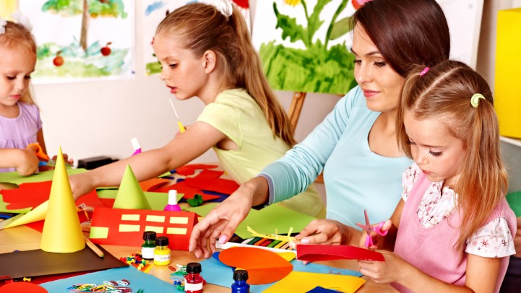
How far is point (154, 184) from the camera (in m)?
1.866
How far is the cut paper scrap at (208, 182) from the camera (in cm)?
189.2
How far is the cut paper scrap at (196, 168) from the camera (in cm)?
209.2
